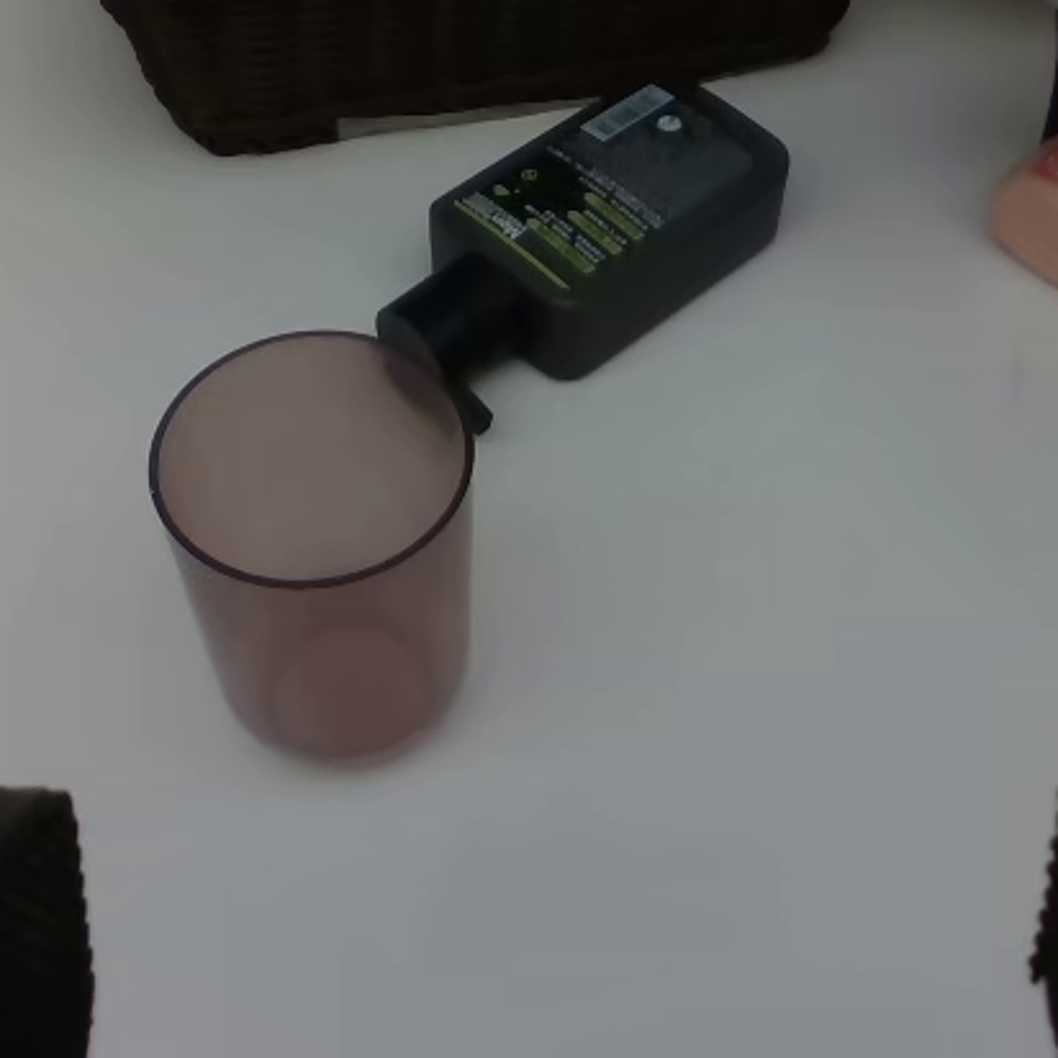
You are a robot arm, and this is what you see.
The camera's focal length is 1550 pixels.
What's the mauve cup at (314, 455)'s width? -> 6 cm or so.
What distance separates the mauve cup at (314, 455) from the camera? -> Looks like 38 cm.
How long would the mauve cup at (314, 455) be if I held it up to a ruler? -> 10 cm, roughly.
